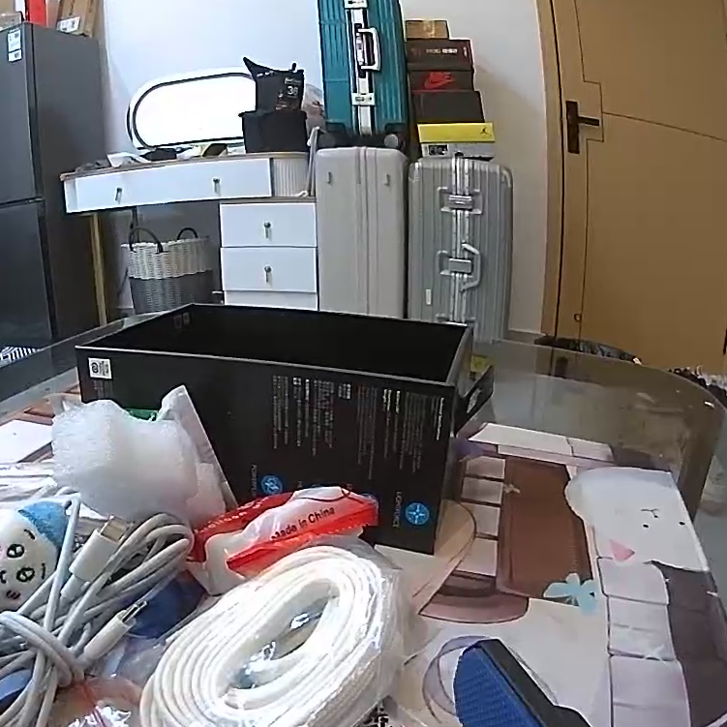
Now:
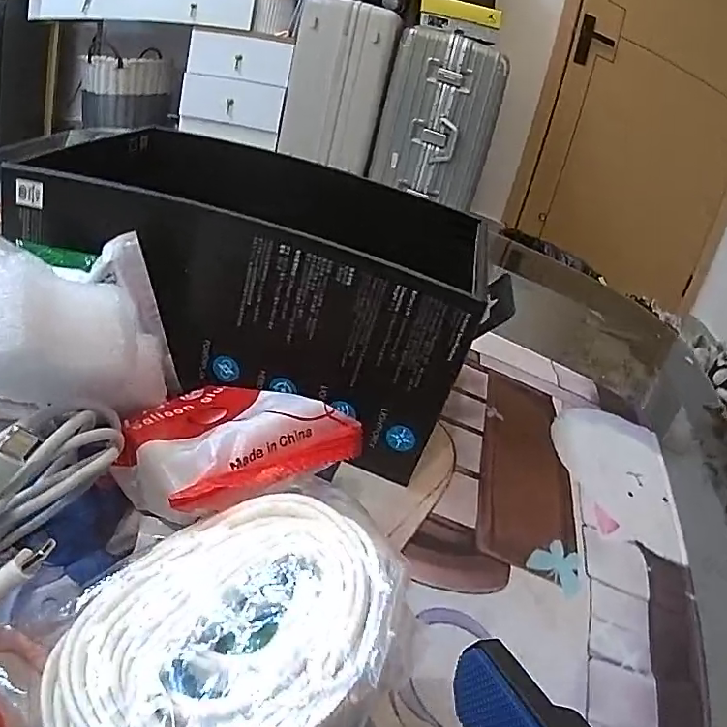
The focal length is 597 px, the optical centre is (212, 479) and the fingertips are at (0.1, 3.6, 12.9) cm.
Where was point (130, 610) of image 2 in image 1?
[203, 639]
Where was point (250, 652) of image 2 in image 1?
[291, 651]
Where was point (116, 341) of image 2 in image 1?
[179, 459]
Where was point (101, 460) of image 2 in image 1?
[177, 544]
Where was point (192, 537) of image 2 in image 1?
[244, 586]
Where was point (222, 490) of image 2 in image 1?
[265, 552]
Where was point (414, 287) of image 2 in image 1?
[398, 387]
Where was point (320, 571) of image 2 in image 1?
[338, 590]
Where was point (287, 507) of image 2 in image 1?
[314, 555]
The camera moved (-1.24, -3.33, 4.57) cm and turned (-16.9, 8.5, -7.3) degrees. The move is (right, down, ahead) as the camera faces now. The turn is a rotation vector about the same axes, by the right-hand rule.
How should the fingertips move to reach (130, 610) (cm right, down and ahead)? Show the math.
Same point in image 1: (203, 639)
Lens distortion: small
With the camera's turn undone = (203, 639) rotated by (16.9, -8.5, 7.3) degrees = (106, 452)
Shift in y = 452 - 610 = -158 px
Pixels from centre = 452 - 479 = -27 px
Depth = (focal length * move down - pixels from centre * move ahead) / shift = (597 * (-3.33) - (-27) * 4.57) / (-158) = (-1988.01 - (-123.39)) / (-158) = -1864.62 / (-158) = 11.8 cm
Right of the camera = (x - centre x) * depth / focal length = (130 - 212) * 11.8 / 597 = -1.6 cm
Down from the camera = (y - centre y) * depth / focal length = (610 - 479) * 11.8 / 597 = 2.6 cm
Offset = (right, down, depth) - fingertips = (-1.6, 2.6, 11.8) - (0.1, 3.6, 12.9) = (-1.7, -1.0, -1.1) cm
If I closed now, would that point be between the fingertips? maybe
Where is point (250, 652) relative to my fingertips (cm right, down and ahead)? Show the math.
Same point in image 1: (291, 651)
Lens distortion: small
With the camera's turn undone = (291, 651) rotated by (16.9, -8.5, 7.3) degrees = (190, 473)
Shift in y = 473 - 652 = -179 px
Pixels from centre = 473 - 479 = -6 px
Depth = (focal length * move down - pixels from centre * move ahead) / shift = (597 * (-3.33) - (-6) * 4.57) / (-179) = (-1988.01 - (-27.42)) / (-179) = -1960.59 / (-179) = 11.0 cm
Right of the camera = (x - centre x) * depth / focal length = (250 - 212) * 11.0 / 597 = 0.7 cm
Down from the camera = (y - centre y) * depth / focal length = (652 - 479) * 11.0 / 597 = 3.2 cm
Offset = (right, down, depth) - fingertips = (0.7, 3.2, 11.0) - (0.1, 3.6, 12.9) = (0.6, -0.4, -1.9) cm
If I closed now, would that point be between the fingertips? yes
